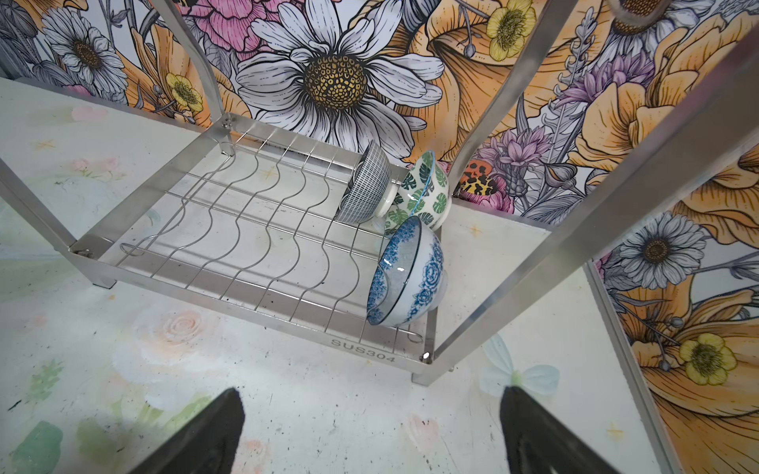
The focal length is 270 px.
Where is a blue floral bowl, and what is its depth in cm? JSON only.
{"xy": [409, 282], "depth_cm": 23.2}
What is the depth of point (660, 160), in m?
0.095
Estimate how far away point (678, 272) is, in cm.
41.3
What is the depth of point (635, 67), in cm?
35.5
